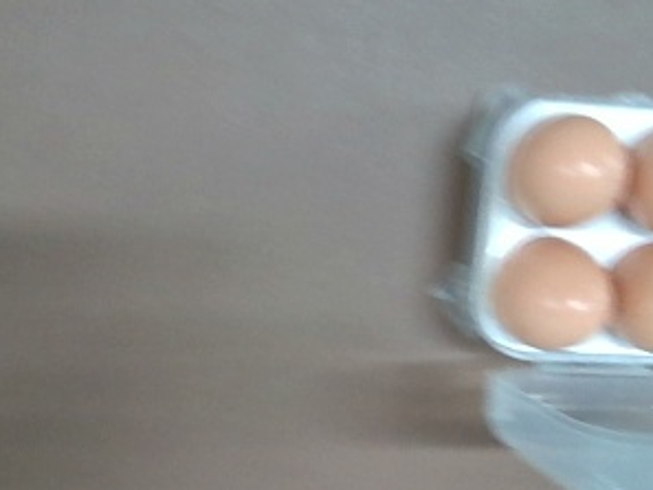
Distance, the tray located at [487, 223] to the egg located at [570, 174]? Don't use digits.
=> Four centimetres.
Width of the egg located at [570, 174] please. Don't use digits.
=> Four centimetres.
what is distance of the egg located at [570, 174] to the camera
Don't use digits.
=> Twenty-nine centimetres.
